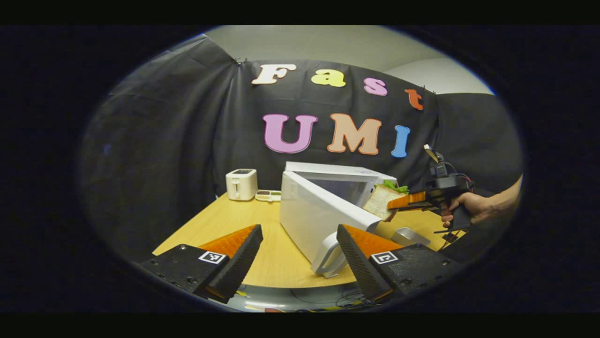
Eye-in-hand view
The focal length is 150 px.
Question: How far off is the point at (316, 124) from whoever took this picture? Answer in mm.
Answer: 796 mm.

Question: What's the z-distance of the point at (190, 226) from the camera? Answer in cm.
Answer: 38.5 cm.

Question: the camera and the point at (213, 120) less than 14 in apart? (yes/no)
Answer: No.

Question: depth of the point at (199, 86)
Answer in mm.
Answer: 509 mm.

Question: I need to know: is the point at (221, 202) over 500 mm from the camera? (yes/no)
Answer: Yes.

